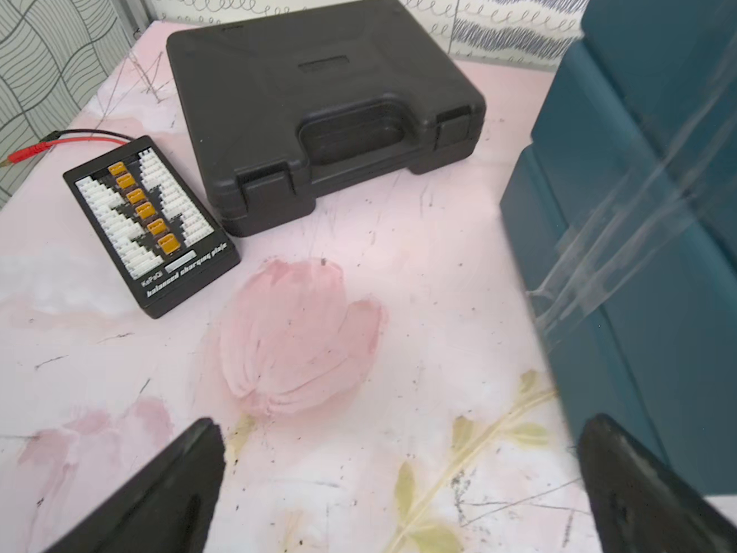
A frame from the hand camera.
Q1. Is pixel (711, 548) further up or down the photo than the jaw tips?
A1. down

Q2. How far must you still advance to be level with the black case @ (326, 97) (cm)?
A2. 25 cm

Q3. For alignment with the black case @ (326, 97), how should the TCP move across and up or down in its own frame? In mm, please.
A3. 60 mm left / 37 mm up

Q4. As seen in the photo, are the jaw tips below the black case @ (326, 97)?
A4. yes

